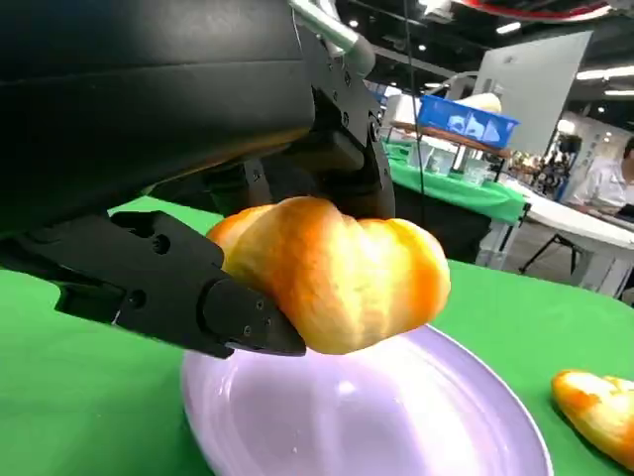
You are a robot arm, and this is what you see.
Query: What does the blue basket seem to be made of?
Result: The blue basket seems to be made of plastic.
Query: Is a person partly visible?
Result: Yes, a person is partly visible at the right edge.
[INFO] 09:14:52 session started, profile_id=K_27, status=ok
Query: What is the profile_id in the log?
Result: The profile_id is K_27.
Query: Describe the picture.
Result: A black robotic gripper holds a golden-brown bread roll above a light purple plate on a green surface, with another piece of bread to the right and a workspace in the background.
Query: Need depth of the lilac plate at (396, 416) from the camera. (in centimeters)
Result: I'd say 22.9 cm.
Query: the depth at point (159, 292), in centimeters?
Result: 8.6 cm from the camera.
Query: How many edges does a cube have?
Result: A cube has twelve edges.
